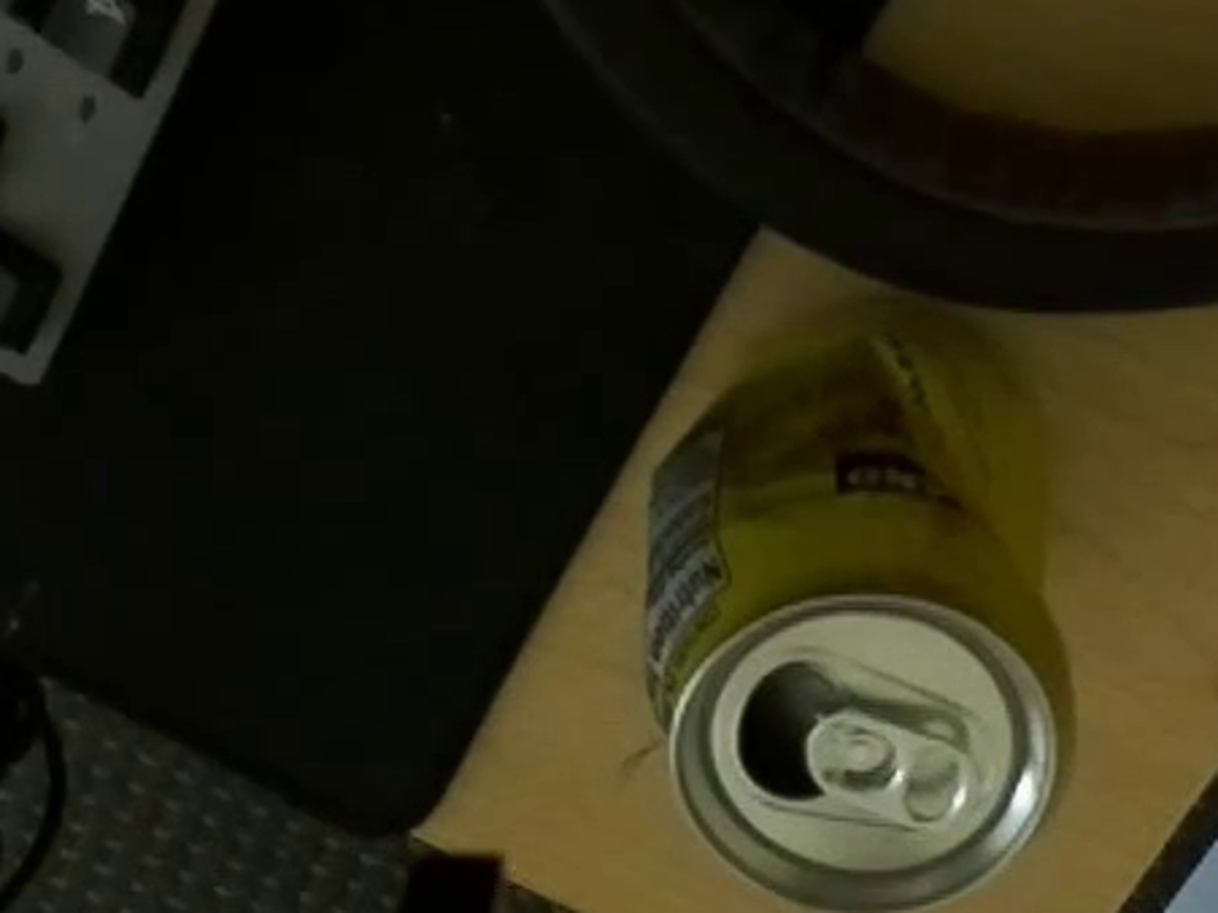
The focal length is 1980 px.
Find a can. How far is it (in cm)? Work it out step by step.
Location: (852, 638)
Endpoints: (645, 645), (1040, 600)
Size in pixels = √((1040 − 645)² + (645 − 600)²) = 398 px
Real size ≈ 5.7 cm
Distance from the camera = focal length × real size / size in pixels = 1980 × 5.7 / 398 = 28.4 cm
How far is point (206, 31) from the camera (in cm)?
35.7
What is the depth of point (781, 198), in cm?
31.7
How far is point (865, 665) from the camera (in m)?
0.276
